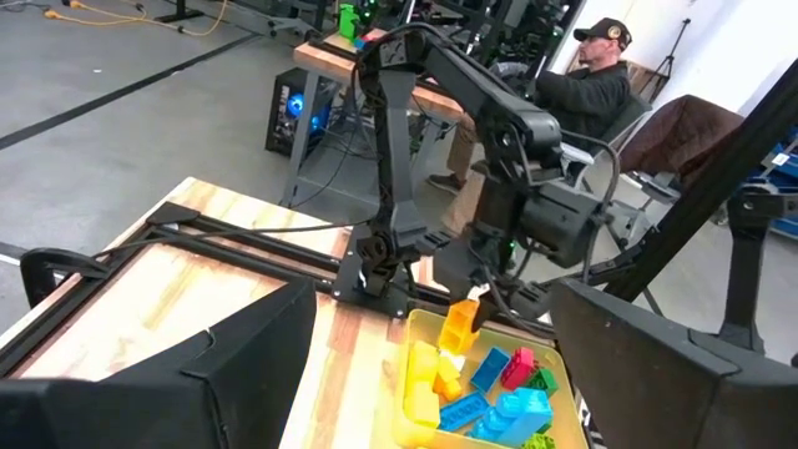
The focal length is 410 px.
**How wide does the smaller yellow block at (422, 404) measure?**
~43 mm.

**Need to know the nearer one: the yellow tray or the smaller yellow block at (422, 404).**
The smaller yellow block.

